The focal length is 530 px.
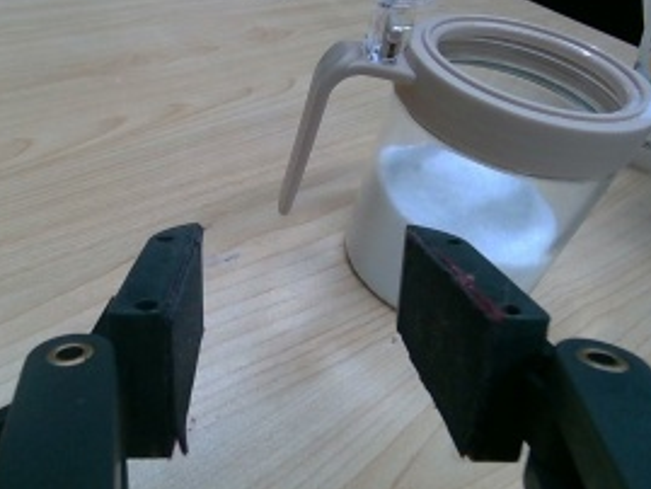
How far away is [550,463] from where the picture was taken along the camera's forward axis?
72 millimetres

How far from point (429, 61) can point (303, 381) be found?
4.35 inches

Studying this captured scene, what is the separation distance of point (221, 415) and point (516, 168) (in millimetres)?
116

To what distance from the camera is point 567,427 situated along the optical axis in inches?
2.60

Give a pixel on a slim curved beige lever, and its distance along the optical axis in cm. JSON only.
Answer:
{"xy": [310, 129], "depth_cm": 18.5}

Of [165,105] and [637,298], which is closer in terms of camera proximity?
[637,298]

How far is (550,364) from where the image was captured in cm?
7.4

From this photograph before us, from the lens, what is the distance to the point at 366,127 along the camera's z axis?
31.3cm

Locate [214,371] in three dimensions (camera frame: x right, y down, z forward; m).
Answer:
(-0.038, 0.043, 0.176)

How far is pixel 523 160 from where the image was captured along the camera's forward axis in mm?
157

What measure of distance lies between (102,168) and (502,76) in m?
0.17

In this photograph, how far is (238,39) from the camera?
1.195ft

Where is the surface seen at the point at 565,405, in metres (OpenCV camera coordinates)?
(0.028, 0.019, 0.067)

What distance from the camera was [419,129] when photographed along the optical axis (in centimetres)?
17.0

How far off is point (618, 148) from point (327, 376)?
0.11 m

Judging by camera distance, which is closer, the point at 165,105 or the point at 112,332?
the point at 112,332

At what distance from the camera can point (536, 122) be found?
0.489 feet

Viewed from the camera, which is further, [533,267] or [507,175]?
[533,267]
